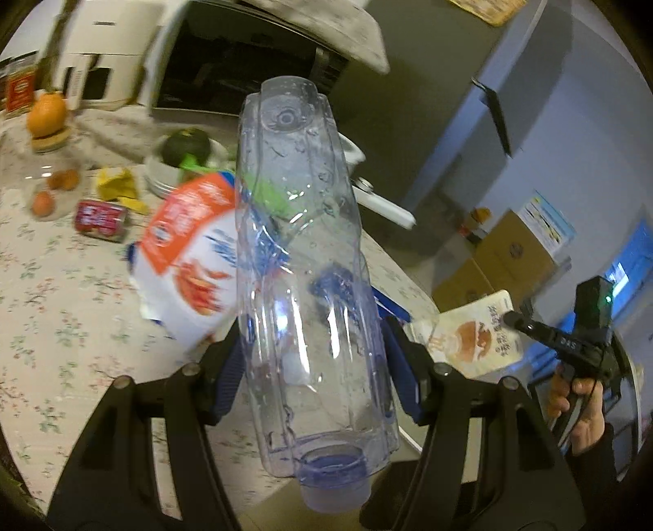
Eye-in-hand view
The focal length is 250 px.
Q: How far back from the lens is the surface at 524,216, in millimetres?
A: 791 millimetres
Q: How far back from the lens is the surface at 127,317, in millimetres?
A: 226 millimetres
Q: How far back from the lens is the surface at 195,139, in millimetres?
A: 368 millimetres
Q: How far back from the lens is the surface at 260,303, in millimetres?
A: 82 millimetres
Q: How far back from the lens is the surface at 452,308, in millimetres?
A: 1068 millimetres
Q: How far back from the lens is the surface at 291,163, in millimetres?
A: 98 millimetres
